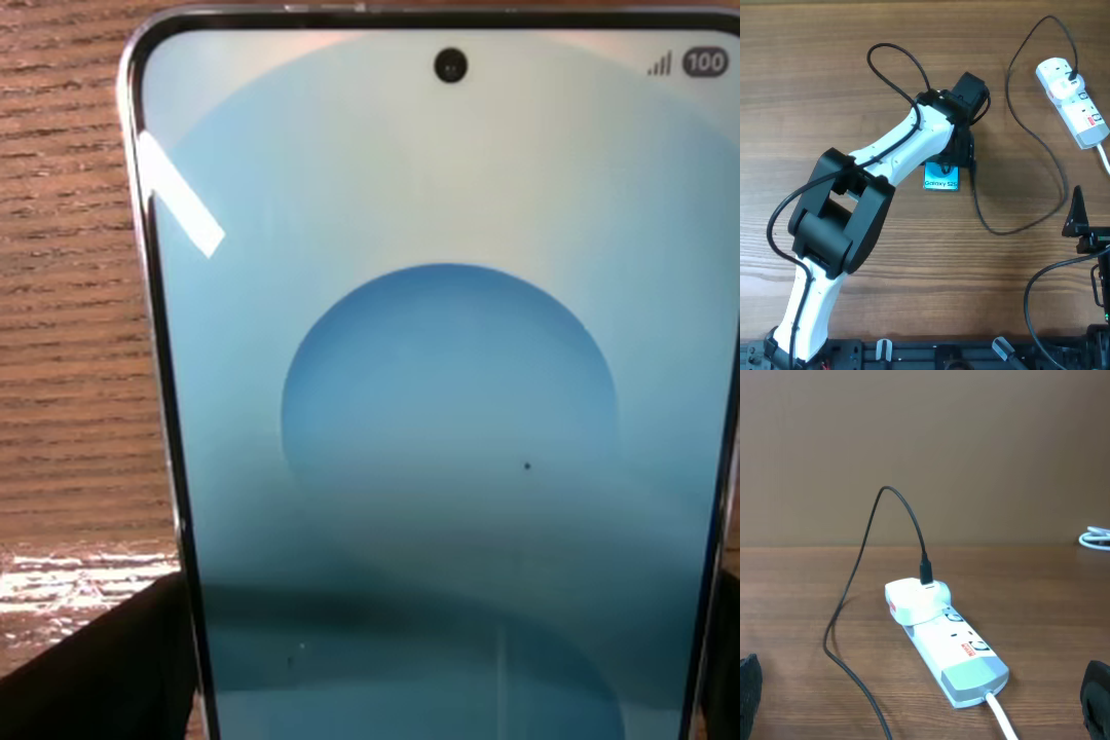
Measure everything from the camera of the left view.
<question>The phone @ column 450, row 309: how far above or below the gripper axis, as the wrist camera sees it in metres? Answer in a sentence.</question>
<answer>To bring the jaws onto the phone @ column 450, row 309 vertically in the wrist view, the gripper should travel 0.045 m up.</answer>
